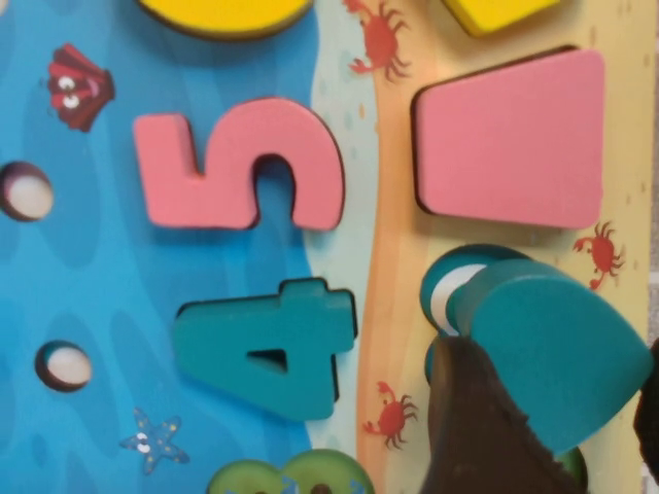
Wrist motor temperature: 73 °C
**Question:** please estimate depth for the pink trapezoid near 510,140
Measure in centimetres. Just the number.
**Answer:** 11.6

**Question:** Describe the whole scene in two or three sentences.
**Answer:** A children's puzzle board with a printed sea and beach scene holds chunky colored pieces, including a pink number 5, a teal number 4 and a pink trapezoid. Dark gripper fingers at the lower right are by a teal piece that sits tilted over its slot. Red crabs, a blue starfish and a red shell are printed on the board.

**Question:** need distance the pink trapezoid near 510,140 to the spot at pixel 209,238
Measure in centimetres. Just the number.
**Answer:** 6.1

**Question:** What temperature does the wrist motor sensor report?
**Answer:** 73 °C

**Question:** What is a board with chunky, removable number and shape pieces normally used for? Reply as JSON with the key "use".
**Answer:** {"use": "helping young children learn numbers and shapes through play"}

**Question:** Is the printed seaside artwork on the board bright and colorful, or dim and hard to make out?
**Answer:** Bright and colorful

